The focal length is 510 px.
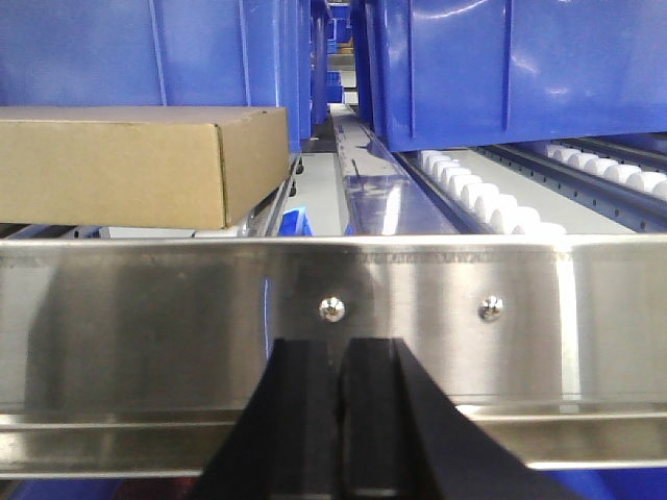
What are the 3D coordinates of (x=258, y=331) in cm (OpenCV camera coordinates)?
(-2.7, 3.5, 18.6)

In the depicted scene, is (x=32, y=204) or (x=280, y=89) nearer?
(x=32, y=204)

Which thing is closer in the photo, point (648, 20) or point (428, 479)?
point (428, 479)

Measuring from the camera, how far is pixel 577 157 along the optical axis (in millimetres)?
552

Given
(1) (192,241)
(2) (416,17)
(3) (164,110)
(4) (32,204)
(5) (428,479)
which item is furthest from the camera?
(2) (416,17)

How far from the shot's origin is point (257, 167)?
30.2cm

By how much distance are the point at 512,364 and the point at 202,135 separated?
6.36 inches

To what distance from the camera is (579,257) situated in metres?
0.181

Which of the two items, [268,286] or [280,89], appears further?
[280,89]

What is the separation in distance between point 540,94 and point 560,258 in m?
0.440

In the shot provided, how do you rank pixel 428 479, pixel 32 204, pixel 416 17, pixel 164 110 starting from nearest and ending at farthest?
pixel 428 479
pixel 32 204
pixel 164 110
pixel 416 17

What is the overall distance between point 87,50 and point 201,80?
87mm

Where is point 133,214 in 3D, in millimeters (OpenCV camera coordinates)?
(-96, -10, 250)

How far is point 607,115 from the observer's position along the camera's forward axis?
57.9cm

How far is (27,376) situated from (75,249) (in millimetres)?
57

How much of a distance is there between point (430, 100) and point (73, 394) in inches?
18.27

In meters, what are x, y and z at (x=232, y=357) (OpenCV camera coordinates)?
(-0.037, 0.045, 0.190)

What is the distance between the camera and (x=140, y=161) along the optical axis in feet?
0.797

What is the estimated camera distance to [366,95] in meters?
0.760

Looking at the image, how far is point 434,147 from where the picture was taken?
569 mm

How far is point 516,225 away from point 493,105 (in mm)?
294

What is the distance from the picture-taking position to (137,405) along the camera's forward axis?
7.75 inches

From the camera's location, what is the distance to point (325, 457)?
7.2cm
